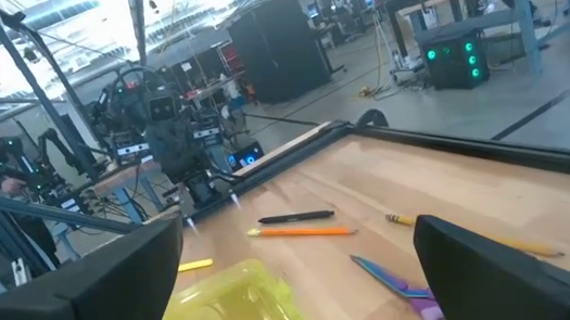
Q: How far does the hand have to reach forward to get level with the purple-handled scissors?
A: 16 cm.
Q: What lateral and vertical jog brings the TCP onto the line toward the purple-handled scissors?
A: Right: 12 cm; down: 16 cm.
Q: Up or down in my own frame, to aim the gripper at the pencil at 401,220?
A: Down.
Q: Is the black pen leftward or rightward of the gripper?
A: Right.
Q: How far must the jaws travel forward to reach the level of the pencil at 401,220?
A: 29 cm.
